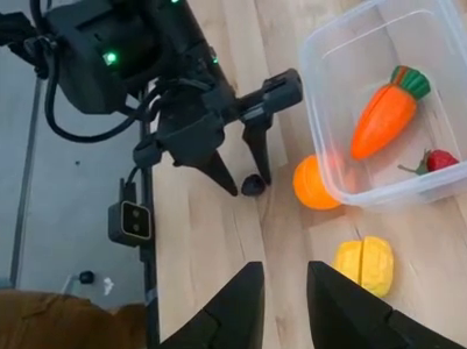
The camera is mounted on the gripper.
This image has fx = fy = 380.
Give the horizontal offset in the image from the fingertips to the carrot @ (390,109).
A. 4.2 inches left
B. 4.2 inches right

B. 4.2 inches right

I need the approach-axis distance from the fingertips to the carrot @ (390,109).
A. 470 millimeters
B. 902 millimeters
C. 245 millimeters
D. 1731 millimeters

C. 245 millimeters

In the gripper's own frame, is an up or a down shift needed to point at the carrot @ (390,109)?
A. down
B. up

B. up

